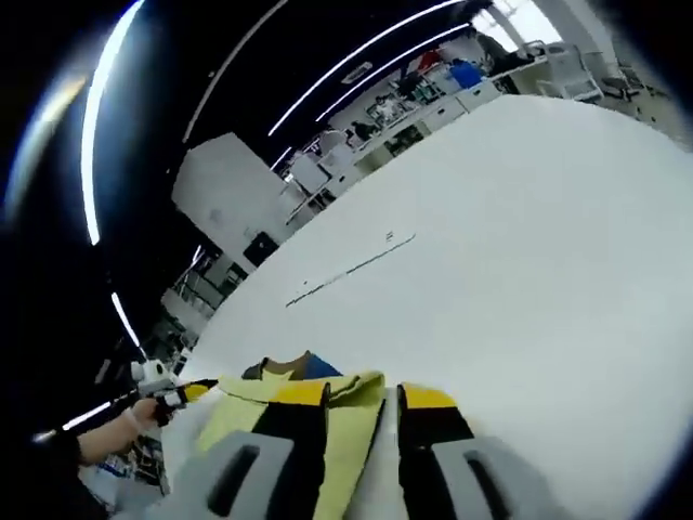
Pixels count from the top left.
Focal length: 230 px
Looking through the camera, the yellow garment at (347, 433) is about 14.0 cm away.
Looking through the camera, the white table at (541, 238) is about 14.0 cm away.
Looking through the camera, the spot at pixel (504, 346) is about 11.8 cm away.
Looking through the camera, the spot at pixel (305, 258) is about 59.8 cm away.
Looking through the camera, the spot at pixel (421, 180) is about 41.4 cm away.
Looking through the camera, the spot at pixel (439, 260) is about 22.0 cm away.
